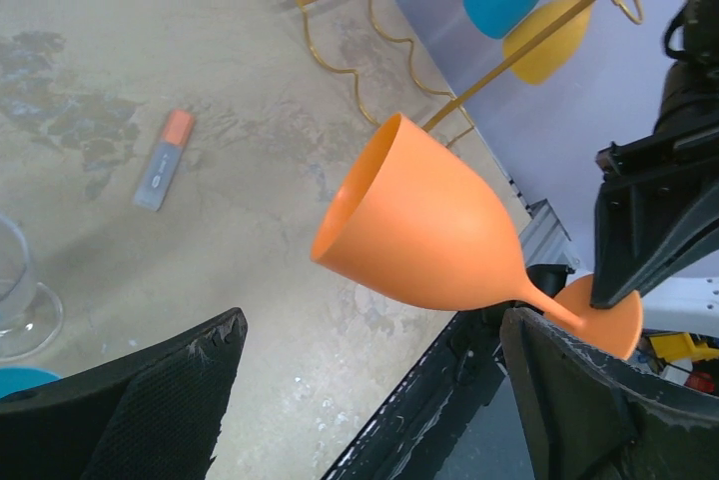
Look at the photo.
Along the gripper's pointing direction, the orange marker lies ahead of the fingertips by 25.3 centimetres.
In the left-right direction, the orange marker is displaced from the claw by 24.1 centimetres to the left.
